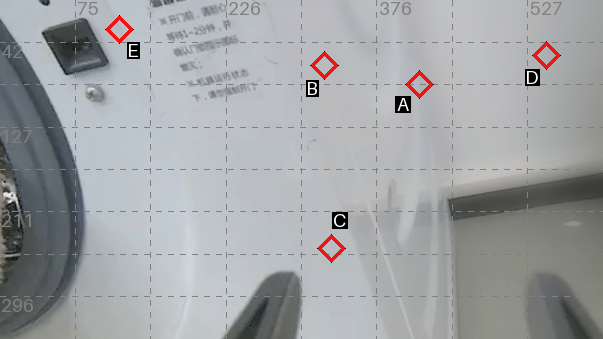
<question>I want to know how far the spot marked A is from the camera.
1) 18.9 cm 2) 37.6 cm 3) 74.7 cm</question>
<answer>3</answer>
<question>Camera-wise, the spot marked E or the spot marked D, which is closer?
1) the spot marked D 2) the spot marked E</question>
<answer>2</answer>
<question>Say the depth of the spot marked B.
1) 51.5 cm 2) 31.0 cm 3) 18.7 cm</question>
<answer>2</answer>
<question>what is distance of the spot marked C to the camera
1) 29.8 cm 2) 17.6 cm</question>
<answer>1</answer>
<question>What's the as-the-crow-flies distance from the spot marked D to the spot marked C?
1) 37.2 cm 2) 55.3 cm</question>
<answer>2</answer>
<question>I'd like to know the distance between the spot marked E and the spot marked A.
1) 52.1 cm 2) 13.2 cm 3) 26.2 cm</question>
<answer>1</answer>
